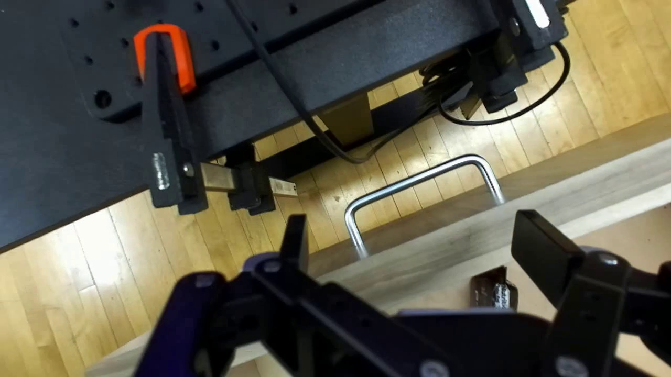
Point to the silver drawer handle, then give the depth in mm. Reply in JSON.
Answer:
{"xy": [414, 181], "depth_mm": 272}

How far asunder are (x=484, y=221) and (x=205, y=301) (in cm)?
14.2

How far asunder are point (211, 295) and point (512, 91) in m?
0.257

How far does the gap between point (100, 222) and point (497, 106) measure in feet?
3.787

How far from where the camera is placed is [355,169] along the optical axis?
1.012m

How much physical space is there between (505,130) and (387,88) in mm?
319

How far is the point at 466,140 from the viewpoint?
979mm

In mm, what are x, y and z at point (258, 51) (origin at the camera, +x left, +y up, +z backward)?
(44, 73, -209)

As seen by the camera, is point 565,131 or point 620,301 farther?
point 565,131

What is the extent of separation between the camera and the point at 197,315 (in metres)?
0.092

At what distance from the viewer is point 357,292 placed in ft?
0.650

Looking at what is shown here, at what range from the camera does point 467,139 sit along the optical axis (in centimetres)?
97.9

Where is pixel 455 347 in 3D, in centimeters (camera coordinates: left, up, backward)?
(-2.6, -3.6, -8.5)

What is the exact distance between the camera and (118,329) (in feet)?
3.552

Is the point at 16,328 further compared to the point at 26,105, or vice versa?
the point at 16,328

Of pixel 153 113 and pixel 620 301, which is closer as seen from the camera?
pixel 620 301

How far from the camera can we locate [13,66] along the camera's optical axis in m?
0.258

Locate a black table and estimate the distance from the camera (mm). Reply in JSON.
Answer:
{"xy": [62, 156], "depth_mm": 251}

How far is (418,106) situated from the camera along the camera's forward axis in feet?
3.015

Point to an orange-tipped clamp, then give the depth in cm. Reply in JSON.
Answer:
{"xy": [183, 60], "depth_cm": 22.3}
